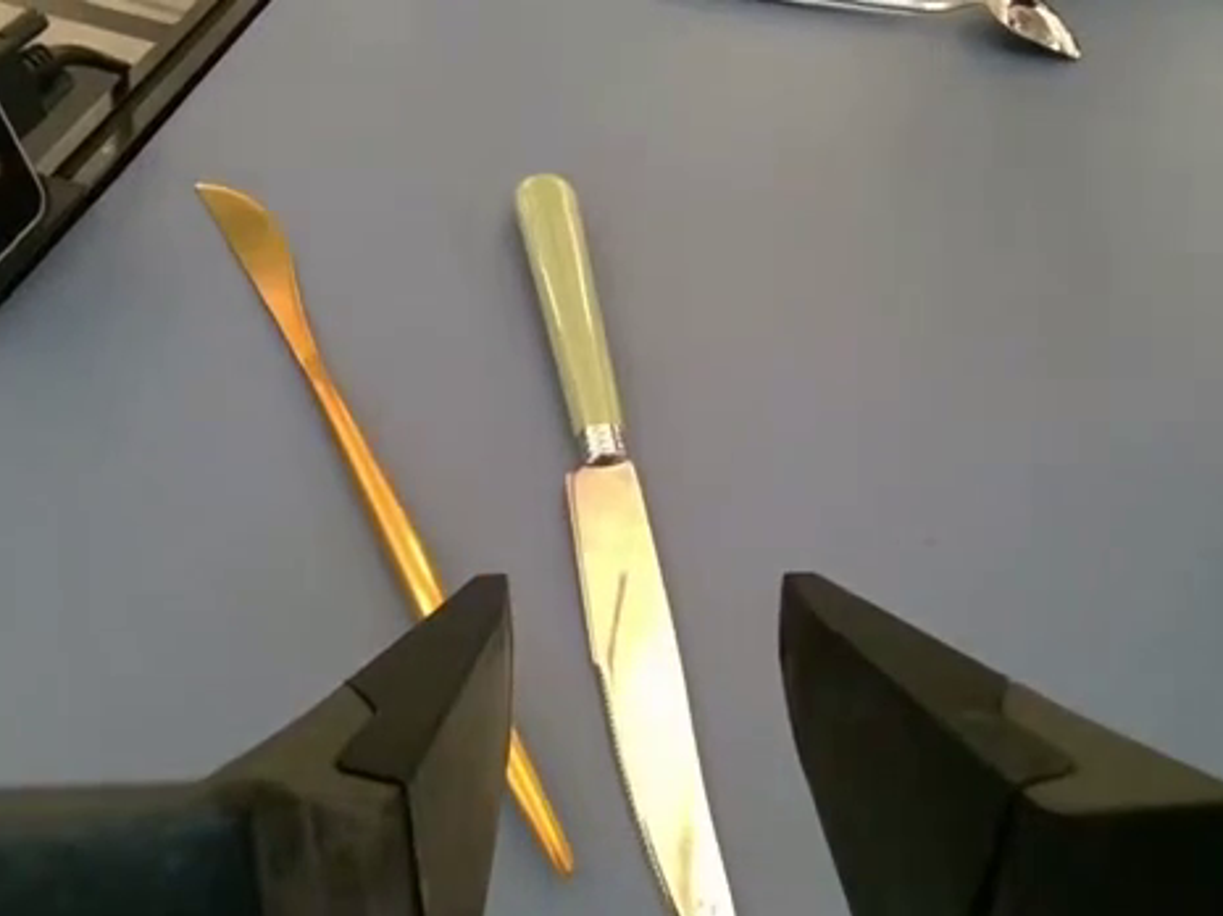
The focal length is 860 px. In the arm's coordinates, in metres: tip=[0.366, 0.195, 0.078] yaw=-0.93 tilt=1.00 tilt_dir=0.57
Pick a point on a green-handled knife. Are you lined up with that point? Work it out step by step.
Green-handled knife: pixel (624, 601)
Going straight down, the gripper lands at: (569, 800)
Gap right in the image ≈ 0.013 m
Gap up in the image ≈ 0.044 m
Image right, in the arm's axes = (cos(yaw), sin(yaw)) = (cos(-0.93), sin(-0.93)) = (0.598, -0.802)
Image up, in the arm's axes = (-sin(yaw), cos(yaw)) = (0.802, 0.598)
Move = gap right * image right + gap up * image up = 0.013 * (0.598, -0.802) + 0.044 * (0.802, 0.598) = (0.043, 0.016) m
New position = tip + move = (0.366, 0.195) + (0.043, 0.016) = (0.409, 0.211) m
Distance to move = sqrt(0.043^2 + 0.016^2) = 0.046 m
Lined up (within 0.02 m)? 0.046 >= 0.02, so no
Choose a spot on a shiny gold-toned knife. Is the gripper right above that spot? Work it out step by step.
Shiny gold-toned knife: pixel (256, 238)
Going straight down, the gripper lands at: (569, 800)
Gap right in the image ≈ -0.094 m
Gap up in the image ≈ 0.157 m
Image right, in the arm's axes = (cos(yaw), sin(yaw)) = (cos(-0.93), sin(-0.93)) = (0.598, -0.802)
Image up, in the arm's axes = (-sin(yaw), cos(yaw)) = (0.802, 0.598)
Move = gap right * image right + gap up * image up = -0.094 * (0.598, -0.802) + 0.157 * (0.802, 0.598) = (0.070, 0.169) m
New position = tip + move = (0.366, 0.195) + (0.070, 0.169) = (0.436, 0.364) m
Distance to move = sqrt(0.070^2 + 0.169^2) = 0.183 m
Lined up (within 0.02 m)? 0.183 >= 0.02, so no
